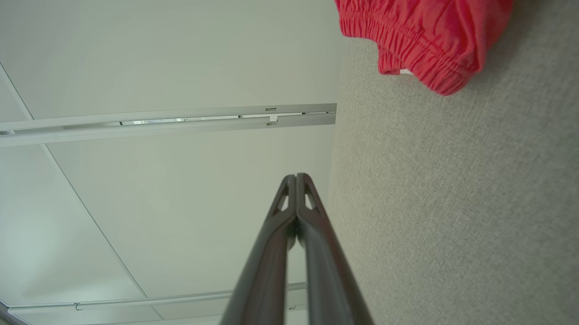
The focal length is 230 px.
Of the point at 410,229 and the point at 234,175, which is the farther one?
the point at 234,175

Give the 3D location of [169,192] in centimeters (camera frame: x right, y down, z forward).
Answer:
(-44.9, 11.2, 85.6)

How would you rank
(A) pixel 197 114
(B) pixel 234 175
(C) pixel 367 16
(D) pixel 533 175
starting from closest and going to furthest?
(D) pixel 533 175, (C) pixel 367 16, (A) pixel 197 114, (B) pixel 234 175

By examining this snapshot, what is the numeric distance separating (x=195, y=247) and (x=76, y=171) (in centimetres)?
53.8

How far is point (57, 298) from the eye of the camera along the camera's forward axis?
3.574ft

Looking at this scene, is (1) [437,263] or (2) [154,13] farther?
(2) [154,13]

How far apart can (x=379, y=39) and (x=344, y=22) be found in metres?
0.045

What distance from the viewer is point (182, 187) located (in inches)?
33.48

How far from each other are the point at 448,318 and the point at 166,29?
0.775 meters

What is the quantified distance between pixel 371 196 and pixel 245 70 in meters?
0.559

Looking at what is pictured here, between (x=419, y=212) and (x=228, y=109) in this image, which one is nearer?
(x=419, y=212)

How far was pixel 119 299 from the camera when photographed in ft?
3.757

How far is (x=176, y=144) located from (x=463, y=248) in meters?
0.794

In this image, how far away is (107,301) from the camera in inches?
44.93

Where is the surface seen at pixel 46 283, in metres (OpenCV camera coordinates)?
(-1.157, 0.577, 1.020)

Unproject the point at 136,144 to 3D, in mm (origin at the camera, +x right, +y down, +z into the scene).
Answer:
(-503, -58, 745)

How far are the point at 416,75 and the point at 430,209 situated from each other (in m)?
0.107

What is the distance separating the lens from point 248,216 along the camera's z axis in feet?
3.193

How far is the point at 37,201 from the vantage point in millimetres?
785

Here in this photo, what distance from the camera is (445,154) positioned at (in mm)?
162

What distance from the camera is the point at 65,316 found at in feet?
3.821

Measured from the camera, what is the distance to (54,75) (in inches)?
23.91

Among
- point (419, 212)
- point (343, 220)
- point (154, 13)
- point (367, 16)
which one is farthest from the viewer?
point (154, 13)
